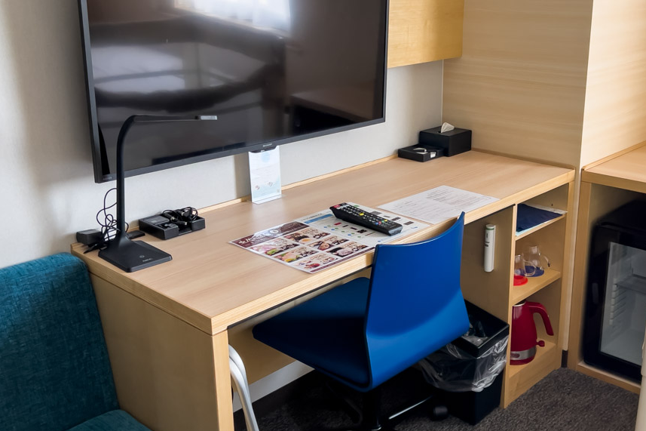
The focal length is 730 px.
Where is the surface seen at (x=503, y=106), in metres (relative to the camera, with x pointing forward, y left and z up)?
(2.65, -0.67, 0.40)

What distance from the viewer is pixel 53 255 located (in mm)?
1874

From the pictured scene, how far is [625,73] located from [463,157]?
659 millimetres

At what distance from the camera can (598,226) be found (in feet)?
8.25

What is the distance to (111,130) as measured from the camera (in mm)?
1790

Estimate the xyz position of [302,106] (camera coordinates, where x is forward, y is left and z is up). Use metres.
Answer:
(2.20, 0.06, 0.33)

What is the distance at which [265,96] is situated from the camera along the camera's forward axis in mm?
2087

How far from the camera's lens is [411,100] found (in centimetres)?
273

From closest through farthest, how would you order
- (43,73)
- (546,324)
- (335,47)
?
(43,73) < (335,47) < (546,324)

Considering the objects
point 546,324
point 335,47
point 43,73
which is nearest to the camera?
point 43,73

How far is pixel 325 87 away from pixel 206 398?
1.05 meters

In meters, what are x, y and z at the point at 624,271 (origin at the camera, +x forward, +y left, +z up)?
(2.58, -1.10, -0.20)

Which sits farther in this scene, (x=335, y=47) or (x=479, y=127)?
(x=479, y=127)

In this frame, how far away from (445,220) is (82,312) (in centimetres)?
97

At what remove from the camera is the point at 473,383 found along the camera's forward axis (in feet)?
7.53

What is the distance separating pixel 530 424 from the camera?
2374mm

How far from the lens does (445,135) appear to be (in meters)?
2.69

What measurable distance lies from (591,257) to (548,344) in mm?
376

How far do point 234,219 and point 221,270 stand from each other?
0.38 m

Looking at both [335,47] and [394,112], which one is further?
[394,112]

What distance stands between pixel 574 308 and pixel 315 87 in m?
1.27

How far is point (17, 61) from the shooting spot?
1.75m
